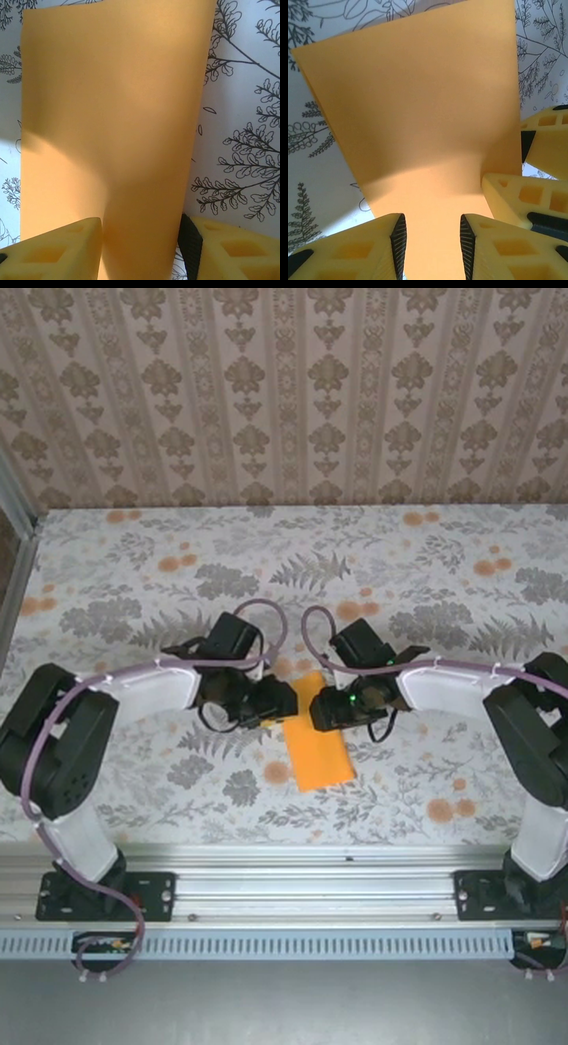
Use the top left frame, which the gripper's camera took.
Query: What would it take, sideways and vertically, for the arm to point at the paper @ x=111, y=116, in cm? Round it. Use signs: + is right and down.
Result: (-1, -4)
Query: Estimate how far from the lens the paper @ x=111, y=116 is. Give it in cm. Round it.
Result: 9
